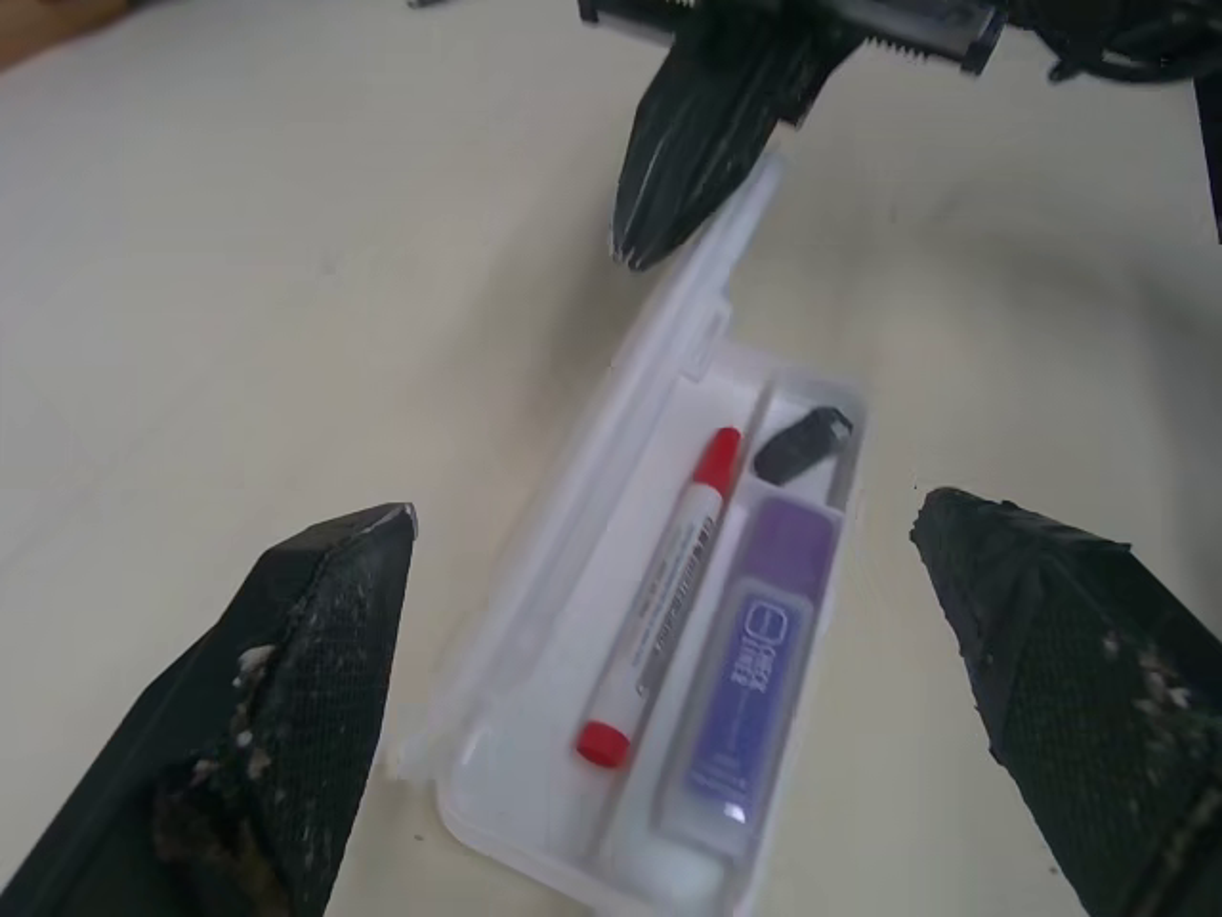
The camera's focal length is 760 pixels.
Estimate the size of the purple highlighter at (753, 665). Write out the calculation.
True size ≈ 11.1 cm
Edges: (701, 843), (800, 505)
Size in pixels = √((800 − 701)² + (843 − 505)²) = 352 px
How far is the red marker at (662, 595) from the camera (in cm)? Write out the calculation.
True size ≈ 1.7 cm
Edges: (641, 586), (690, 607)
Size in pixels = √((690 − 641)² + (607 − 586)²) = 53 px
Depth = focal length × true size / size in pixels = 760 × 1.7 / 53 = 24.4 cm
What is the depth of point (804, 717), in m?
0.230
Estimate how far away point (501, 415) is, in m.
0.281
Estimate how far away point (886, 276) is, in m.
0.349
